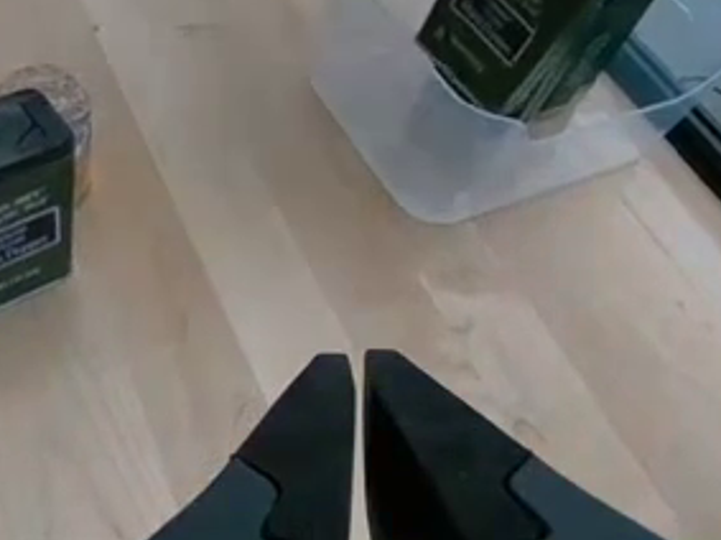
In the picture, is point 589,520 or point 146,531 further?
point 146,531

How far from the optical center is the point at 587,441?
36.4 cm

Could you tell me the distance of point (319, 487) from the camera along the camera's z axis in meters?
0.07

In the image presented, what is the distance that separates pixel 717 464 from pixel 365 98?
9.02 inches

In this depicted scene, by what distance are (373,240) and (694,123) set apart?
8.78 inches

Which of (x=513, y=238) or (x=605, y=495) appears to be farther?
(x=513, y=238)

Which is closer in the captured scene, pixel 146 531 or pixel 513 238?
pixel 146 531

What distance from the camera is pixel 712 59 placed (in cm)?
44.1

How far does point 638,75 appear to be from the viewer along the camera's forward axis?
1.652 ft

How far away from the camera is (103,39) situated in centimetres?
42.1

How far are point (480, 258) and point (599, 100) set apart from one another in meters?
0.16

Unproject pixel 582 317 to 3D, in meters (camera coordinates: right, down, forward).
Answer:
(0.104, 0.022, 0.406)

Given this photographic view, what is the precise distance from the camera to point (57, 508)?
28.0cm

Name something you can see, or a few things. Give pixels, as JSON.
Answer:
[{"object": "jar", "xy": [64, 103]}]

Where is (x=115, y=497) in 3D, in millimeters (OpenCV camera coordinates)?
(-87, 81, 288)

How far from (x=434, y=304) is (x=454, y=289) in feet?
0.05

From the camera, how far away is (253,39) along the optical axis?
456mm

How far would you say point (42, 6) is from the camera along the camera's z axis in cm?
42.2
